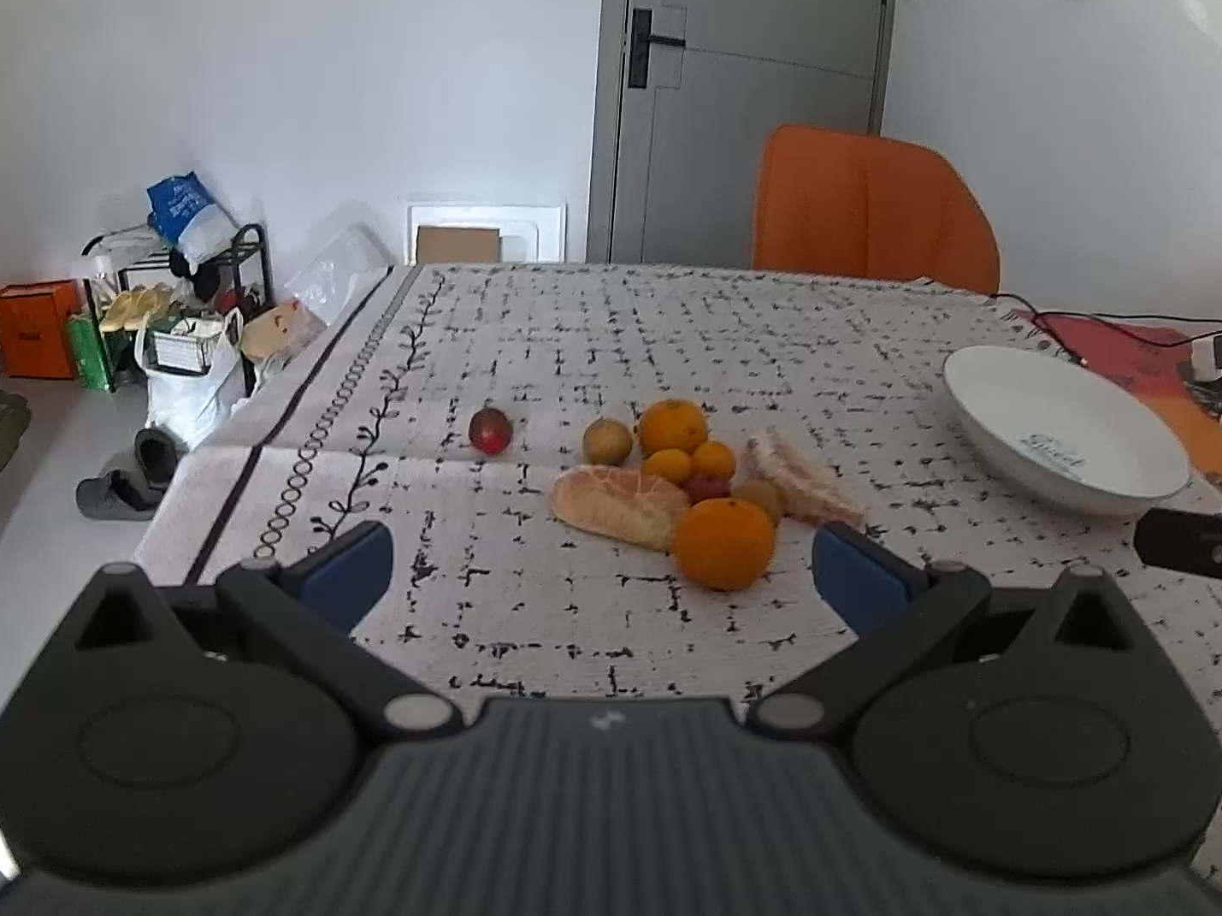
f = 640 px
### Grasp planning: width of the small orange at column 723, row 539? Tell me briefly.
The physical width of the small orange at column 723, row 539 comes out to 43 mm.

